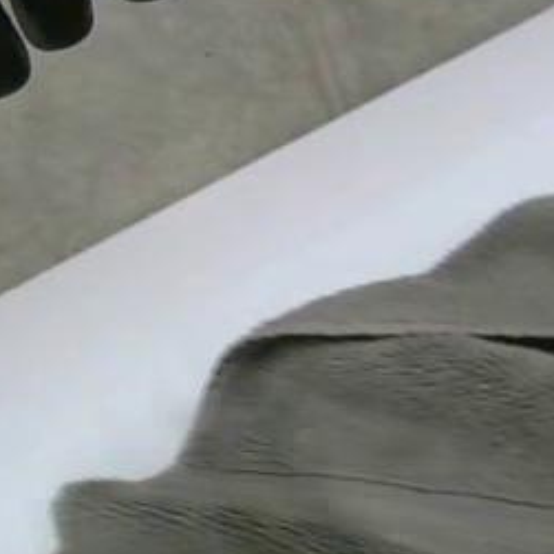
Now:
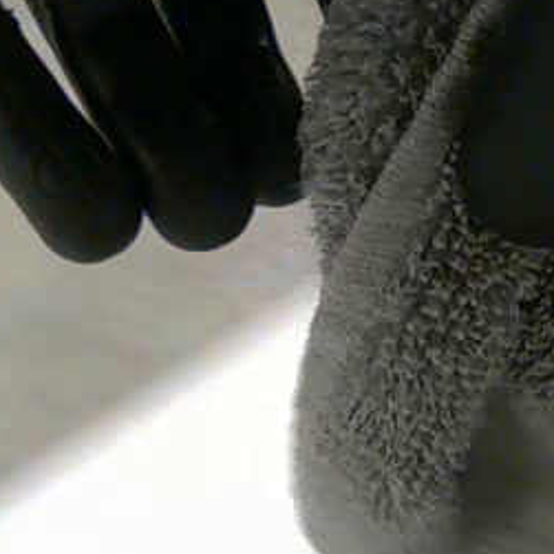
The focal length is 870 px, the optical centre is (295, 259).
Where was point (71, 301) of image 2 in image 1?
[2, 150]
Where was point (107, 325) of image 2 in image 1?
[31, 173]
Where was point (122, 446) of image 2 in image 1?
[39, 276]
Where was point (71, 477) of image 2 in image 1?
out of view
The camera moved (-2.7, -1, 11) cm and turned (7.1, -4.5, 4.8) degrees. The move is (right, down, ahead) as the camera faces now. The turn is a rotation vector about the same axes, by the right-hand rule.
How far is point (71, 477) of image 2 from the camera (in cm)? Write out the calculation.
Same point in image 1: out of view, so can't triangulate
Estimated depth ~ 51.5 cm
